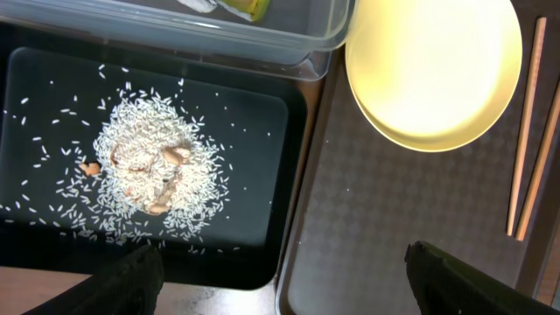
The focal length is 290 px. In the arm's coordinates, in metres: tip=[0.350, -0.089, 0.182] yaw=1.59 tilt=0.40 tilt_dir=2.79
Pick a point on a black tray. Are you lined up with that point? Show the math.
Black tray: at (44, 57)
Spot straight below the gripper: (251, 176)
Offset right in the picture ≈ -0.181 m
Offset up in the picture ≈ 0.106 m
Picture right, in the arm's axes = (cos(yaw), sin(yaw)) = (cos(1.59), sin(1.59)) = (-0.019, 1.000)
Picture up, in the arm's axes = (-sin(yaw), cos(yaw)) = (-1.000, -0.019)
Move = offset right × picture right + offset up × picture up = -0.181 × (-0.019, 1.000) + 0.106 × (-1.000, -0.019) = (-0.103, -0.183) m
Goal = tip + move = (0.350, -0.089) + (-0.103, -0.183) = (0.247, -0.272) m
Length of the move = √((-0.103)² + (-0.183)²) = 0.210 m
Lined up (within 0.02 m)? 0.210 ≥ 0.02, so no
